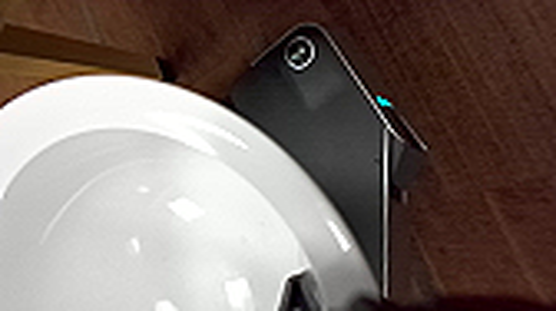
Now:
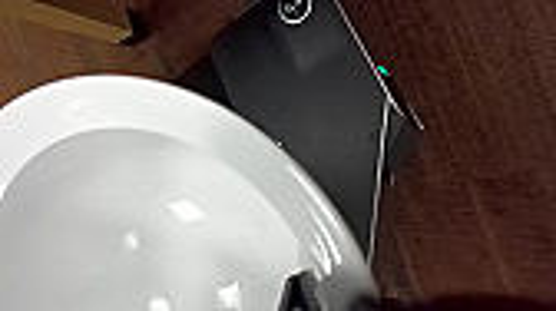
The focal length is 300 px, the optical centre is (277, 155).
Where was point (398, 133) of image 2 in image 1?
[401, 157]
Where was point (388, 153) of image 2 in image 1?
[393, 176]
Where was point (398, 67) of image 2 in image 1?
[404, 88]
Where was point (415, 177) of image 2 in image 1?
[431, 190]
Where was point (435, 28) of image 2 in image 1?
[435, 50]
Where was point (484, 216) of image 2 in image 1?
[505, 224]
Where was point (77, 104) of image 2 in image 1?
moved
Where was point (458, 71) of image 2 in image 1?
[461, 88]
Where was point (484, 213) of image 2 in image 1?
[504, 221]
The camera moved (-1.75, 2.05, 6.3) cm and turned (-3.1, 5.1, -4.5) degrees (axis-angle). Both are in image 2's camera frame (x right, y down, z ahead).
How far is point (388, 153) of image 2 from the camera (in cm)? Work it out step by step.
In image 1: (393, 176)
Lens distortion: small
Corrected for the turn = (393, 176) rotated by (3.1, -5.1, 4.5) degrees = (362, 167)
Shift in x = 362 - 388 = -26 px
Pixels from centre = 362 - 277 = 85 px
Depth = (focal length · move right - pixels from centre · move ahead) / shift = (300 · (-1.75) - 85 · 6.3) / (-26) = (-525 - 535.5) / (-26) = -1060.5 / (-26) = 40.8 cm
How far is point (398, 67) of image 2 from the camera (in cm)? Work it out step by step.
In image 1: (404, 88)
Lens distortion: small
Corrected for the turn = (404, 88) rotated by (3.1, -5.1, 4.5) degrees = (380, 82)
Shift in x = 380 - 398 = -18 px
Pixels from centre = 380 - 277 = 103 px
Depth = (focal length · move right - pixels from centre · move ahead) / shift = (300 · (-1.75) - 103 · 6.3) / (-18) = (-525 - 648.9) / (-18) = -1173.9 / (-18) = 65.2 cm
